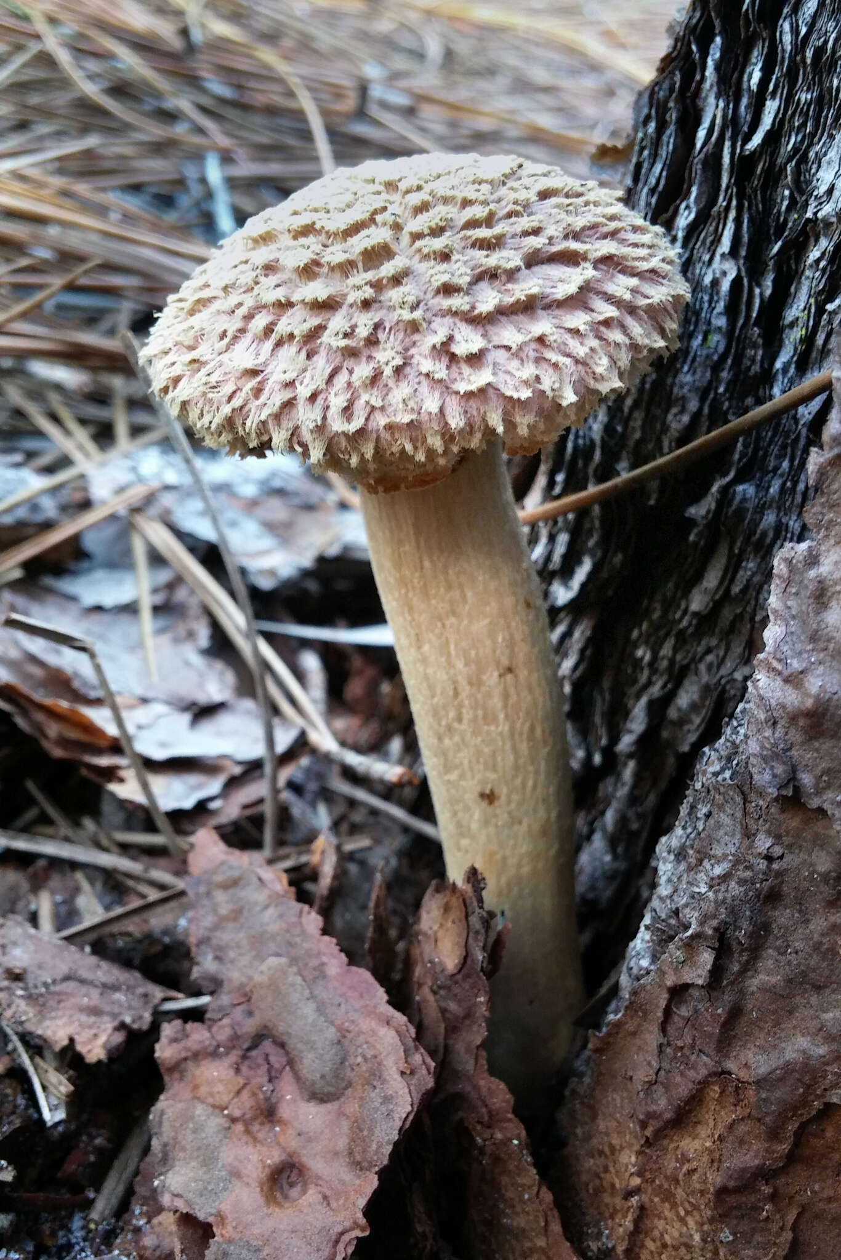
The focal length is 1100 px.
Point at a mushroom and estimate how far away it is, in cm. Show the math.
Pixel: (424, 434)
Endpoints: (386, 162), (545, 1076)
Size in pixels = √((545 − 386)² + (1076 − 162)²) = 928 px
Real size ≈ 9.3 cm
Depth = focal length × real size / size in pixels = 1100 × 9.3 / 928 = 11.0 cm
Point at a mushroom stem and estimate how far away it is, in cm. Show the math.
Pixel: (488, 733)
Endpoints: (442, 482), (548, 1076)
Size in pixels = √((548 − 442)² + (1076 − 482)²) = 603 px
Real size ≈ 7.3 cm
Depth = focal length × real size / size in pixels = 1100 × 7.3 / 603 = 13.3 cm
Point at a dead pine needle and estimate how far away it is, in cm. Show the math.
Pixel: (236, 589)
Endpoints: (126, 331), (274, 849)
Size in pixels = √((274 − 126)² + (849 − 331)²) = 539 px
Real size ≈ 7.7 cm
Depth = focal length × real size / size in pixels = 1100 × 7.7 / 539 = 15.7 cm
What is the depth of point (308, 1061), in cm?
11.7
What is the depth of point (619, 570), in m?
0.145
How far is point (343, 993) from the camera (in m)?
0.120
